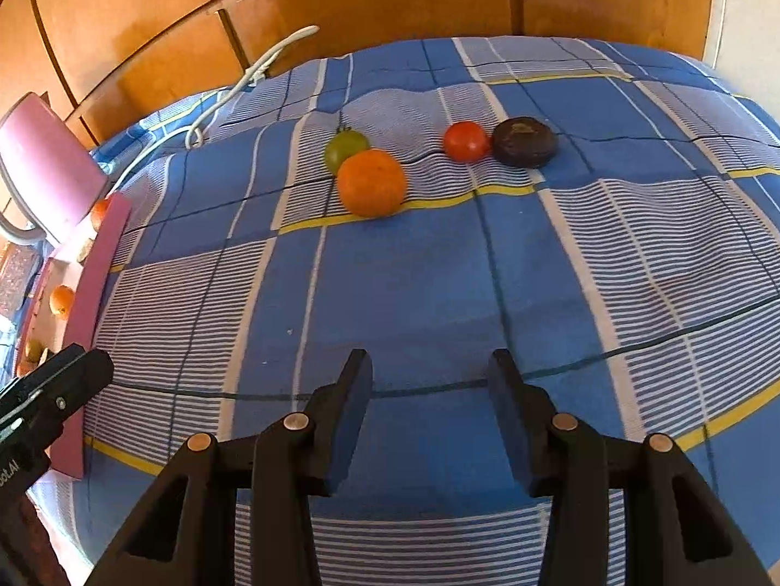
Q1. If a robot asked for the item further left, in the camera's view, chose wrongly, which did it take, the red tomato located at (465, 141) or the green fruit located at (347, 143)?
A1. the red tomato

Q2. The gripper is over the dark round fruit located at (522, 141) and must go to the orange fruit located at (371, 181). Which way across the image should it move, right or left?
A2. left

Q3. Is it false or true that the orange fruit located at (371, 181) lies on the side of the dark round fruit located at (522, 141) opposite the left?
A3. false

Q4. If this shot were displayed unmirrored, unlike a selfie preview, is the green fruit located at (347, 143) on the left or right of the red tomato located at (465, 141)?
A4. left

